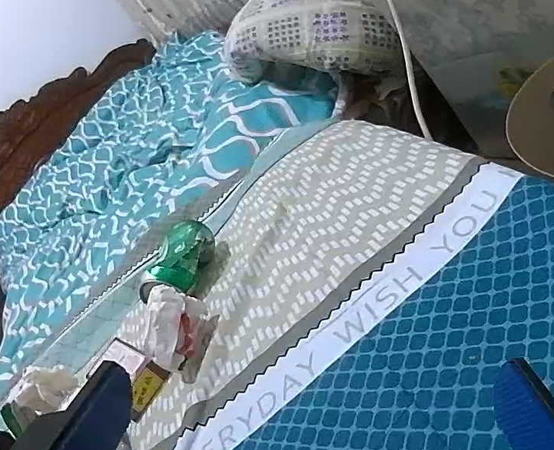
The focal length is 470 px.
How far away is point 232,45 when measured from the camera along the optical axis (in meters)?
0.75

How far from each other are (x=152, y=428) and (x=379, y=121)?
1.597ft

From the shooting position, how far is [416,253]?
0.997 ft

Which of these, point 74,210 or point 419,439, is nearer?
point 419,439

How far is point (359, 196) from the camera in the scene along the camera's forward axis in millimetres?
421

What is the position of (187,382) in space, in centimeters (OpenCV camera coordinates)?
(-7.6, 13.0, 37.5)

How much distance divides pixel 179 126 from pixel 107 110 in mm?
1056

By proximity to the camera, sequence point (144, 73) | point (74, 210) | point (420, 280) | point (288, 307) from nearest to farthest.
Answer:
point (420, 280) < point (288, 307) < point (74, 210) < point (144, 73)

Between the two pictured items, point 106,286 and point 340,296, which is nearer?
point 340,296

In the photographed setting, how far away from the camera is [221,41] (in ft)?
6.12

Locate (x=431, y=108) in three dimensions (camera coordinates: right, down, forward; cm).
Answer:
(23.2, -17.9, 67.8)

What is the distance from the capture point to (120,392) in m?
0.10

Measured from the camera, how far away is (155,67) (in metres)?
2.30

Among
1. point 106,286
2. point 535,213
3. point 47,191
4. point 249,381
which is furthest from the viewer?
point 47,191

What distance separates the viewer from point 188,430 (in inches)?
12.36

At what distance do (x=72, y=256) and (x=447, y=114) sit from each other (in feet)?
3.25

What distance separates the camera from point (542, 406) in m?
0.08

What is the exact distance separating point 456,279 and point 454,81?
40.7 centimetres

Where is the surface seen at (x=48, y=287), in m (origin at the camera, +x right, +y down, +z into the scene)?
(-0.579, 0.152, 1.094)

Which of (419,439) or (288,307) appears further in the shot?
(288,307)

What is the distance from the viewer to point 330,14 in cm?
62.9

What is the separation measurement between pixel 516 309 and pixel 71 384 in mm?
504

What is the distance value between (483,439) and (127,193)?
1.16 m
